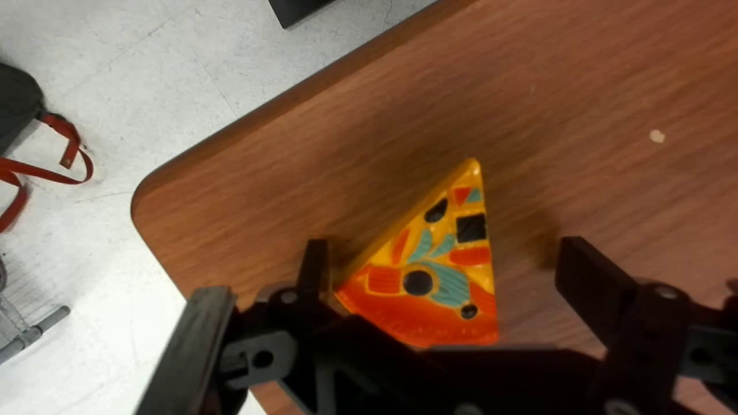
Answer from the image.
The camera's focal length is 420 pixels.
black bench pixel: Black bench not found
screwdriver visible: No
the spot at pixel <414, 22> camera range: 0.15 m
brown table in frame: Yes
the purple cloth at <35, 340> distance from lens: No purple cloth in this image
